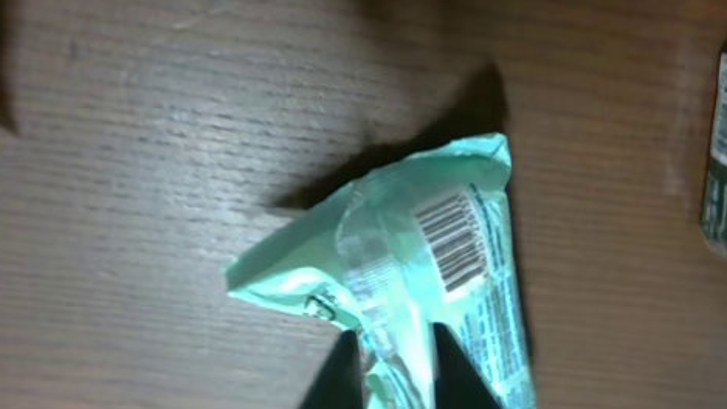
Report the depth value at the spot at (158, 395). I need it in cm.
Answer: 19 cm
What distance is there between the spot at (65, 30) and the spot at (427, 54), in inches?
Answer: 4 in
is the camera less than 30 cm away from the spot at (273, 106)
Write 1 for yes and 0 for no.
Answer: 1
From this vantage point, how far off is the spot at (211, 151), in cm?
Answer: 14 cm
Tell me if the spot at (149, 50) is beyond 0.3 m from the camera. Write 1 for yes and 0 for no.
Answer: 0
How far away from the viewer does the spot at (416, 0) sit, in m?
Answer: 0.13 m
